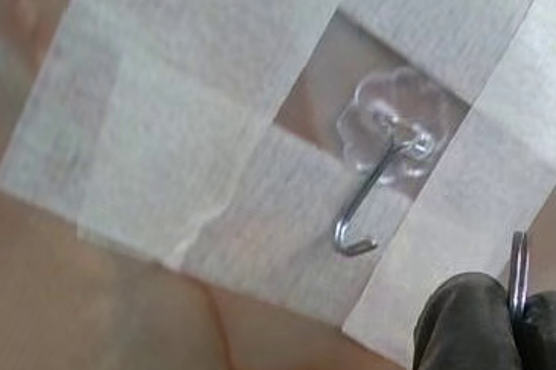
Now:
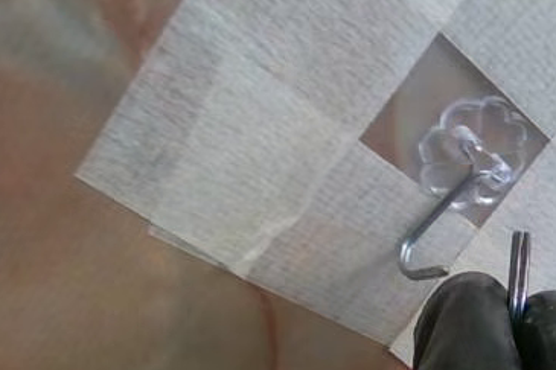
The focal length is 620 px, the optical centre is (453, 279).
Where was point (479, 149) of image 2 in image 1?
[396, 121]
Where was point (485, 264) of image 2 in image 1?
[427, 236]
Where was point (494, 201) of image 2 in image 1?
[424, 172]
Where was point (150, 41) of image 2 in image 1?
[44, 45]
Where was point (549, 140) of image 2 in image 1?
[470, 106]
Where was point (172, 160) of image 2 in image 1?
[88, 161]
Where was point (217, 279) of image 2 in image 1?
[154, 275]
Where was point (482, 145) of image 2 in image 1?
[400, 117]
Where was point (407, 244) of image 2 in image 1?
[341, 223]
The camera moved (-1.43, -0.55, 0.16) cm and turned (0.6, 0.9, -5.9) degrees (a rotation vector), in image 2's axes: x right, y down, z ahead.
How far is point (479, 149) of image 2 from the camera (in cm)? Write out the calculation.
In image 1: (396, 121)
Lens distortion: small
With the camera's turn undone = (396, 121) rotated by (-0.6, -0.9, 5.9) degrees = (403, 122)
Disparity in x = 403 - 479 = -76 px
Pixels from centre = 403 - 453 = -50 px
Depth = (focal length * move right - pixels from centre * move ahead) / disparity = (620 * (-1.43) - (-50) * 0.16) / (-76) = (-886.6 - (-8)) / (-76) = -878.6 / (-76) = 11.6 cm
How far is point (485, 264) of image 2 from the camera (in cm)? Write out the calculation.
In image 1: (427, 236)
Lens distortion: small
With the camera's turn undone = (427, 236) rotated by (-0.6, -0.9, 5.9) degrees = (422, 240)
Disparity in x = 422 - 485 = -63 px
Pixels from centre = 422 - 453 = -31 px
Depth = (focal length * move right - pixels from centre * move ahead) / disparity = (620 * (-1.43) - (-31) * 0.16) / (-63) = (-886.6 - (-4.96)) / (-63) = -881.64 / (-63) = 14.0 cm
